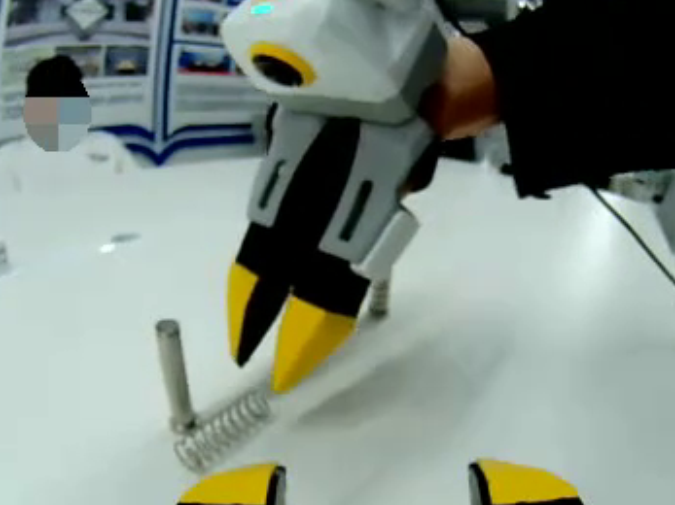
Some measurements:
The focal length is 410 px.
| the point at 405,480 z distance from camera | 16.0 cm |
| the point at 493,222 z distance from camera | 64.3 cm |
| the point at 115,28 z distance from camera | 166.5 cm |
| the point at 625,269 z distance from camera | 46.9 cm |
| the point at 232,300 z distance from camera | 19.1 cm |
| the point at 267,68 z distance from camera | 14.6 cm |
